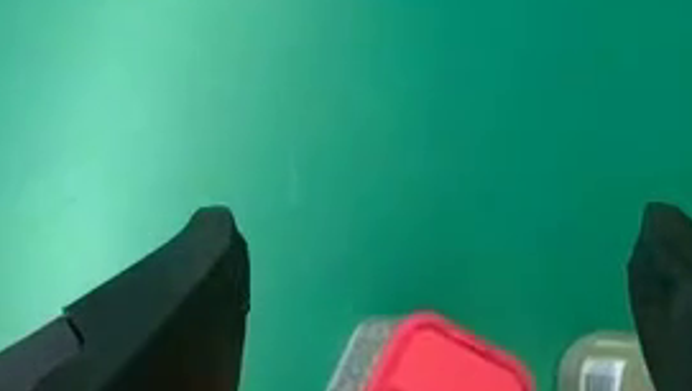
| pixel [486, 366] distance to camera | 25.6 centimeters |
| pixel [21, 60] range from camera | 33.5 centimeters |
| pixel [330, 302] distance from lens | 33.9 centimeters |
| pixel [177, 75] depth from viewpoint | 34.4 centimeters |
| pixel [657, 249] camera distance | 9.6 centimeters |
| pixel [476, 123] depth value | 36.0 centimeters |
